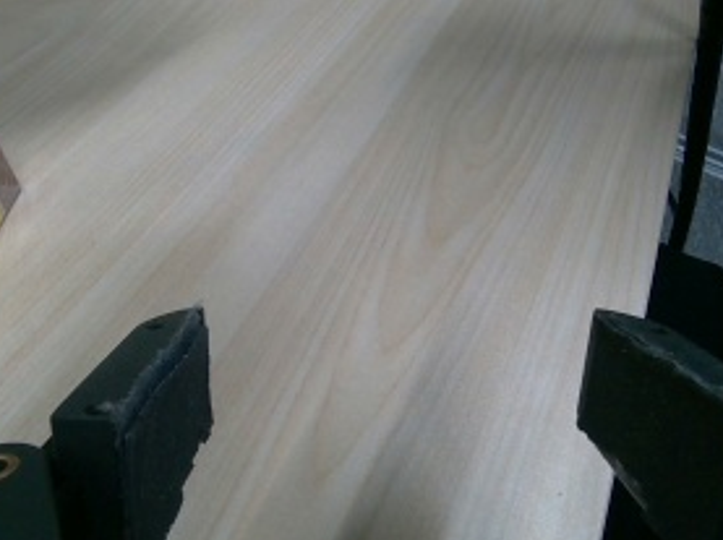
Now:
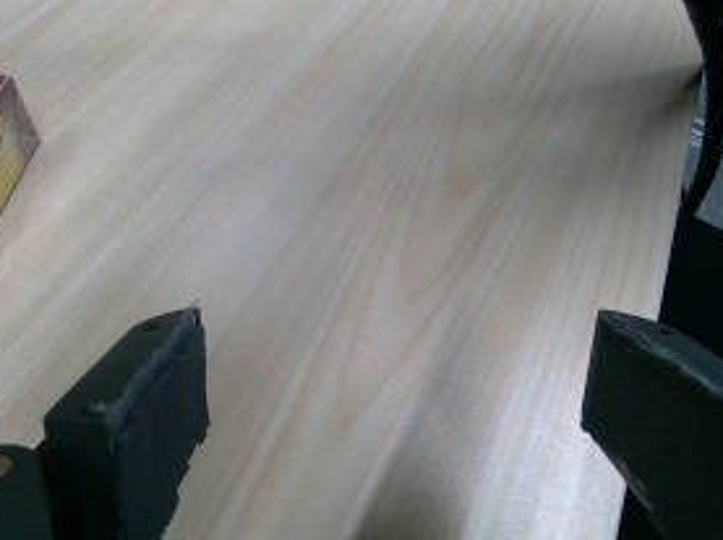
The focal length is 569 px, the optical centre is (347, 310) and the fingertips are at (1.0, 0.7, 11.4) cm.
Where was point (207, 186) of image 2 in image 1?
[186, 234]
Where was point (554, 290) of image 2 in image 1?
[539, 320]
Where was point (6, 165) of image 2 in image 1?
out of view
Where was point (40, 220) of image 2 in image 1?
[19, 271]
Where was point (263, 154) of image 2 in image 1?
[243, 200]
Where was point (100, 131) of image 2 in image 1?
[81, 179]
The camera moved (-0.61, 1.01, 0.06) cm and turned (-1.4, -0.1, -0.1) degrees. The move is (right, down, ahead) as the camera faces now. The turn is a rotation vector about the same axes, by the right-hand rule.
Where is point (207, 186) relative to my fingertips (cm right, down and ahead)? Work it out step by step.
Match in image 1: (186, 234)
Lens distortion: small
Without the rotation = (186, 234) rotated by (1.4, 0.1, 0.1) degrees = (187, 220)
Shift in y = 220 − 186 = 34 px
Pixels from centre = 220 − 310 = -90 px
Depth = (focal length × move down − pixels from centre × move ahead) / shift = (569 × 1.01 − (-90) × 0.06) / 34 = (574.69 − (-5.4)) / 34 = 580.09 / 34 = 17.1 cm
Right of the camera = (x − centre x) × depth / focal length = (207 − 347) × 17.1 / 569 = -4.2 cm
Down from the camera = (y − centre y) × depth / focal length = (186 − 310) × 17.1 / 569 = -3.7 cm
From the fingertips = (right, down, depth) − fingertips = (-4.2, -3.7, 17.1) − (1.0, 0.7, 11.4) = (-5.2, -4.4, 5.7) cm
Between the fingers? no
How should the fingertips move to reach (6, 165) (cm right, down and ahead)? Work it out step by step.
Match in image 1: out of view, so can't triangulate
Estimated depth ≈ 15.6 cm
Right of the camera ≈ -9.5 cm
Down from the camera ≈ -4.0 cm
From the fingertips = (right, down, depth) − fingertips = (-9.5, -4.0, 15.6) − (1.0, 0.7, 11.4) = (-10.5, -4.7, 4.2) cm
Between the fingers? no
